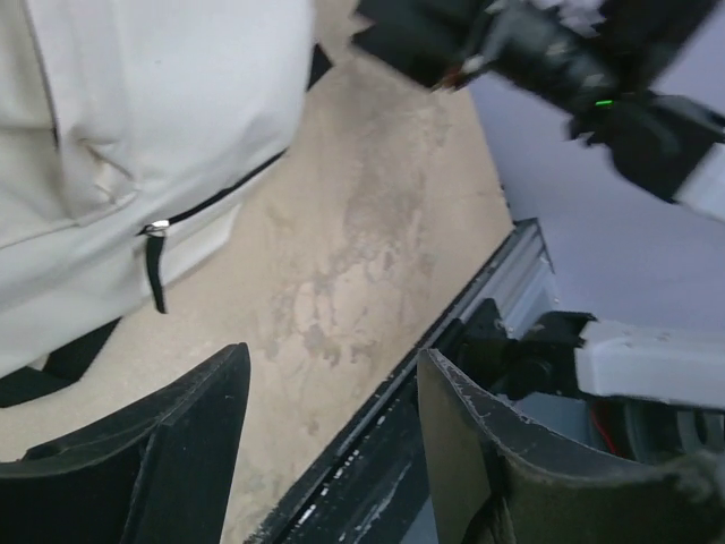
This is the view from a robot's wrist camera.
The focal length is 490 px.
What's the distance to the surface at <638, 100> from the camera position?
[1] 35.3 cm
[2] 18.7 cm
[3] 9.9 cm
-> 1
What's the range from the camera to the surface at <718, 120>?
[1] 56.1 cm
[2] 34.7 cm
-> 2
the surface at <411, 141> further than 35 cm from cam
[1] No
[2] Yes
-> 2
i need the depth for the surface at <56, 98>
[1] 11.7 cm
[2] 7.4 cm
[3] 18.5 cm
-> 3
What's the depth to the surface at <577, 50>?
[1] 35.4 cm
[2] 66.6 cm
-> 1
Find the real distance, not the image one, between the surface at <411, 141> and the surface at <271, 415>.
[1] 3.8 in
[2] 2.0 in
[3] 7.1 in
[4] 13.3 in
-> 4
